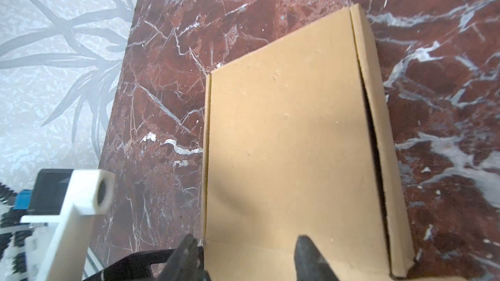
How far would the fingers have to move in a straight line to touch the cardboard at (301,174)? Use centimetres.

7.9

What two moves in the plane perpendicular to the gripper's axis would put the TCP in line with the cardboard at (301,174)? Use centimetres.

right by 4.2, down by 2.1

